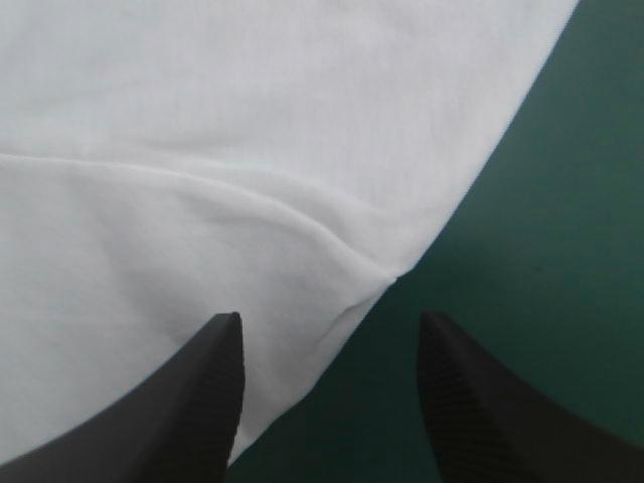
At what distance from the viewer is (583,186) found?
5.86 inches

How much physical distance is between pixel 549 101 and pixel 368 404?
4.23 inches

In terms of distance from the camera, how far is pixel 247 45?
0.146m

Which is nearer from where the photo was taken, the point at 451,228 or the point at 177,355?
the point at 177,355

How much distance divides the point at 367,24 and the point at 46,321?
0.436 feet

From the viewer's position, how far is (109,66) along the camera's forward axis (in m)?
0.147

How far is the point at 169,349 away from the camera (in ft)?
0.518

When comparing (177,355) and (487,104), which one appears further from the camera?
(487,104)

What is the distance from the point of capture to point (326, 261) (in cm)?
15.4

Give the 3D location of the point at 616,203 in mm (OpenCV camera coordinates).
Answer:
(88, -4, 149)

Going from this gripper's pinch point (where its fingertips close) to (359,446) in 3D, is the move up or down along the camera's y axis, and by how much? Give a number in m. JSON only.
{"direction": "down", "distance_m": 0.041}

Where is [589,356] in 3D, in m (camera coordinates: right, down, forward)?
(0.084, 0.043, 0.156)

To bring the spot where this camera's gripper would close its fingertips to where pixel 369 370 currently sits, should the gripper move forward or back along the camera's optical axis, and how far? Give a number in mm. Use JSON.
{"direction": "forward", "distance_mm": 35}

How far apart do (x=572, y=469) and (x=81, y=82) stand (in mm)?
151

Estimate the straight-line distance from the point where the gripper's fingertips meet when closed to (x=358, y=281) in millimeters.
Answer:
36

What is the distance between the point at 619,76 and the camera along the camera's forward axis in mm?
145

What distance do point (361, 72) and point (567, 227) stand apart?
0.253 feet

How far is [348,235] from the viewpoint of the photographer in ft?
0.502

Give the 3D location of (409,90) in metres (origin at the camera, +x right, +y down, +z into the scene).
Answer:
(0.026, -0.038, 0.147)

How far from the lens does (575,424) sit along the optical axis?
0.073 metres

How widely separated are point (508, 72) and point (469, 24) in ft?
0.059

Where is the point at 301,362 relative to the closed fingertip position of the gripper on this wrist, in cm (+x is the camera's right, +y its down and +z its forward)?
(-0.8, 1.4, 3.6)

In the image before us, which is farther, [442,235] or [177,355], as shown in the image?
[442,235]

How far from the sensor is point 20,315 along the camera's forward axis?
15.6 centimetres

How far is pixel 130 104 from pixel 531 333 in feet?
0.461
